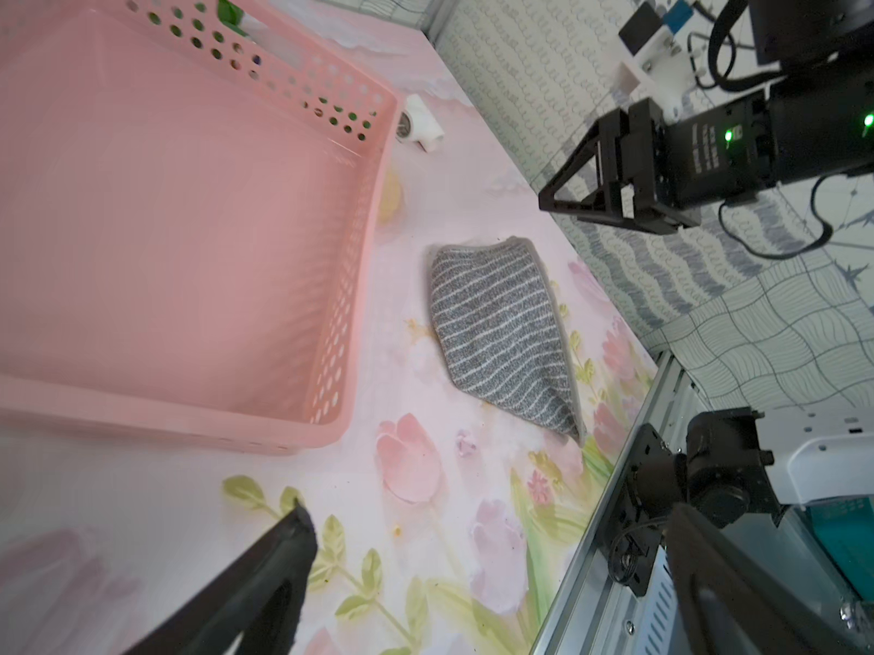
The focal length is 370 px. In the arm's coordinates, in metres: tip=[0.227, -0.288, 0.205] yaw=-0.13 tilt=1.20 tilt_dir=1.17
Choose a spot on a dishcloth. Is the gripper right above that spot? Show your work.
Dishcloth: pixel (496, 330)
Spot straight below the gripper: (309, 576)
Error right in the image ~ 0.127 m
Error up in the image ~ 0.211 m
Image right, in the arm's axes = (cos(yaw), sin(yaw)) = (cos(-0.13), sin(-0.13)) = (0.992, -0.130)
Image up, in the arm's axes = (-sin(yaw), cos(yaw)) = (0.130, 0.992)
Move = error right * image right + error up * image up = 0.127 * (0.992, -0.130) + 0.211 * (0.130, 0.992) = (0.153, 0.193) m
Goal = tip + move = (0.227, -0.288) + (0.153, 0.193) = (0.380, -0.095) m
Length of the move = sqrt(0.153**2 + 0.193**2) = 0.246 m
Lined up (within 0.02 m)? 0.246 >= 0.02, so no
